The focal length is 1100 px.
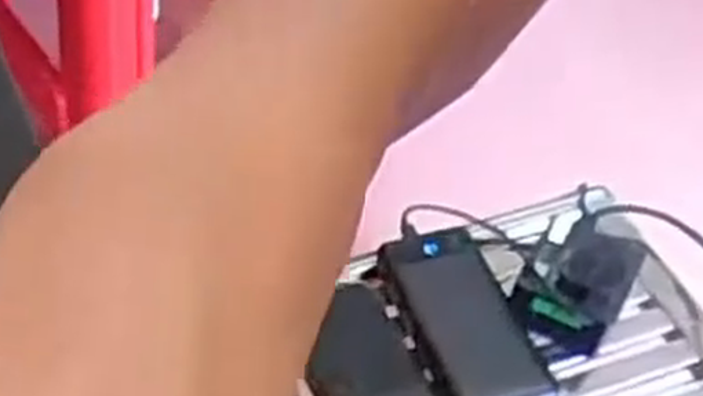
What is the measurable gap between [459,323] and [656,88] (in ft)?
1.000

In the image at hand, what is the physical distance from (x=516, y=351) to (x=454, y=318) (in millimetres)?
48

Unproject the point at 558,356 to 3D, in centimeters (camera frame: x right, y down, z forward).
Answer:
(14.5, 11.2, 80.0)

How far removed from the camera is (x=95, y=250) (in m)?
0.175

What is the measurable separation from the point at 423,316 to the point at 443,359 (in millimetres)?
35

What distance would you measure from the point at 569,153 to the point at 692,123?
111mm

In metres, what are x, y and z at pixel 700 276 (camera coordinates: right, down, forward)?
(0.252, 0.058, 0.844)

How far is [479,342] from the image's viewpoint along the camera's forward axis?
0.779 meters

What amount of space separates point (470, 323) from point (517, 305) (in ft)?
0.116

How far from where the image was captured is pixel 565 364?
2.629 ft

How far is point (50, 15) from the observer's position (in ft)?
3.420

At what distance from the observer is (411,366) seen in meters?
0.765

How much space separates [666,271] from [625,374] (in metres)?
0.086

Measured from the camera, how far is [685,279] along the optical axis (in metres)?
0.841

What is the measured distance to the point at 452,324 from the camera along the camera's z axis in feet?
2.585

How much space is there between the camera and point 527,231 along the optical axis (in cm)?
87.2

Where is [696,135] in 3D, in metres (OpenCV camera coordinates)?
(0.294, -0.053, 0.999)

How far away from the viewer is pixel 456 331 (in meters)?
0.785
